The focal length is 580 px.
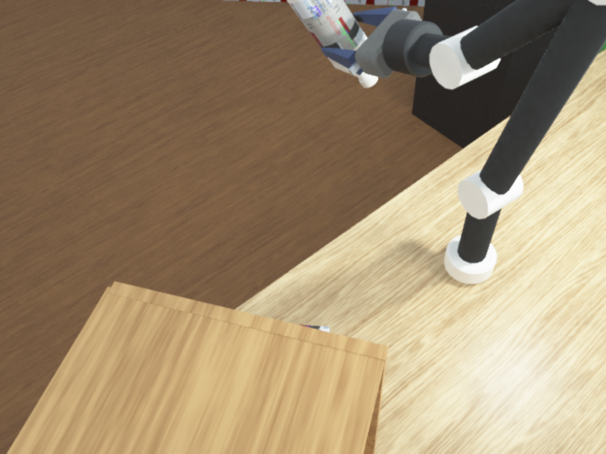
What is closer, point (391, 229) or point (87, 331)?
point (87, 331)

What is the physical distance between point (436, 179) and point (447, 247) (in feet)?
0.576

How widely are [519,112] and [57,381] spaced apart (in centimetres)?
52.6

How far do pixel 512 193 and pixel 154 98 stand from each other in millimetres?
2120

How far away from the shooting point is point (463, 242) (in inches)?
33.14

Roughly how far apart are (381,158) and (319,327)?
5.230 feet

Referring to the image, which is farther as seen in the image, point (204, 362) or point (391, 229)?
point (391, 229)

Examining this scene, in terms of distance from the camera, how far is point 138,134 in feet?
8.018

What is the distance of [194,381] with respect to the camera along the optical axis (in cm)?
50.0

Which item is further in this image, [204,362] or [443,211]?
[443,211]

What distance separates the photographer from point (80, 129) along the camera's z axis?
248.3cm

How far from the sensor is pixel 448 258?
87.5 cm

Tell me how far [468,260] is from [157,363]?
0.514 m

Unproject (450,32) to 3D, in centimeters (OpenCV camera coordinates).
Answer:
(51.6, -67.9, 201.8)

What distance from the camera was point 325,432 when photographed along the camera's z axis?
0.466 metres

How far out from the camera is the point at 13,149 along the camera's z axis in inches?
95.41

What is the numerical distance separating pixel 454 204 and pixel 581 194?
220 mm

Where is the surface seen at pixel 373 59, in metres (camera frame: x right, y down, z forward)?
(0.096, -0.228, 0.787)

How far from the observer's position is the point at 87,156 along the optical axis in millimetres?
2378

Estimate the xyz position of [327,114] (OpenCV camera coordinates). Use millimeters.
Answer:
(106, -474, 2463)

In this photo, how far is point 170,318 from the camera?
541 millimetres
